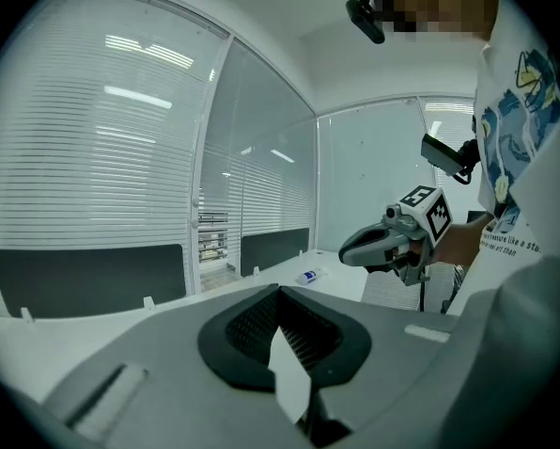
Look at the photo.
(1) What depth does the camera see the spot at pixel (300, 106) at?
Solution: That's 116.2cm.
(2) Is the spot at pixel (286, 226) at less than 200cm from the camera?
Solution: yes
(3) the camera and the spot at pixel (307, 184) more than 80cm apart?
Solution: yes
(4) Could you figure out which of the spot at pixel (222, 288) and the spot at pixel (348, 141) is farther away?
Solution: The spot at pixel (348, 141) is further.
